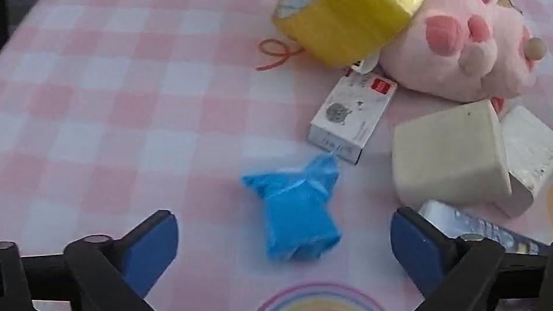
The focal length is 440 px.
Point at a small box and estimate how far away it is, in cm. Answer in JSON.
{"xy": [351, 114], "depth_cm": 23.2}
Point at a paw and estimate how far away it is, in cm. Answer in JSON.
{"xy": [458, 34], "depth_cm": 21.0}
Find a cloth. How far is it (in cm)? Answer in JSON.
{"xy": [98, 81], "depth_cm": 25.0}
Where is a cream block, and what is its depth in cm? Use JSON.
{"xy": [451, 155], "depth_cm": 18.9}
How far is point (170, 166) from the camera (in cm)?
21.8
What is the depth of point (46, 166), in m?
0.209
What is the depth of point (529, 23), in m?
0.340
